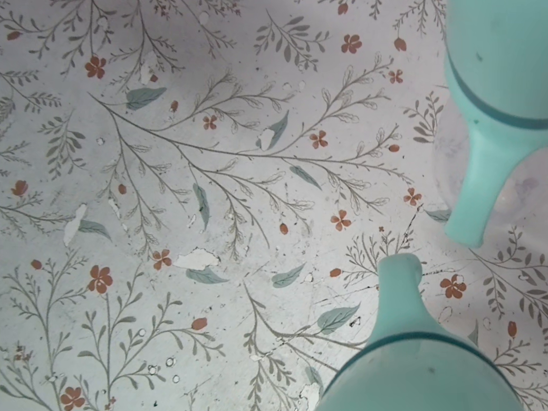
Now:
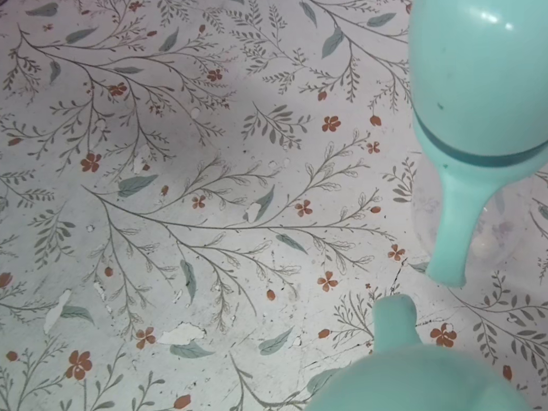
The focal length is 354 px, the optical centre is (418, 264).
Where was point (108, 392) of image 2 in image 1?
[129, 308]
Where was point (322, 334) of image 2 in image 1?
[333, 273]
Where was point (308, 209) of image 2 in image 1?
[323, 141]
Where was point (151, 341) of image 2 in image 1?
[167, 263]
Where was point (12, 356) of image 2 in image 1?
[37, 265]
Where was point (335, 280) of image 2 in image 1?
[348, 220]
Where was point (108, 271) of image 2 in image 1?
[122, 188]
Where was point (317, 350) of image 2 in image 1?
[328, 288]
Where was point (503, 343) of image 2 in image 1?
[511, 300]
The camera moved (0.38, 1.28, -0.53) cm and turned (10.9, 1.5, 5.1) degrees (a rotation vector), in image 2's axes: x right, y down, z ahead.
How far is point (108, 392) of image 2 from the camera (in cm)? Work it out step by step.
Match in image 1: (129, 308)
Lens distortion: small, but non-square pixels can throw off triangulation
Estimated depth ≈ 24.2 cm
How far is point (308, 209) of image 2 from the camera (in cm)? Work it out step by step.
Match in image 1: (323, 141)
Lens distortion: small, but non-square pixels can throw off triangulation
Estimated depth ≈ 28.6 cm
